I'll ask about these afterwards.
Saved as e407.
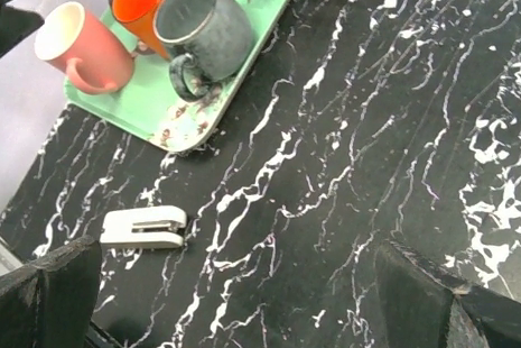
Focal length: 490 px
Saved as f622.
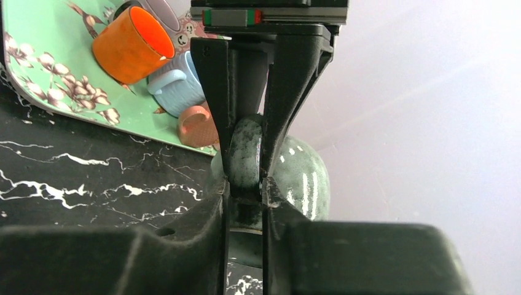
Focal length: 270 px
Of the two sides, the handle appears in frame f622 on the left.
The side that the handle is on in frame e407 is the left.
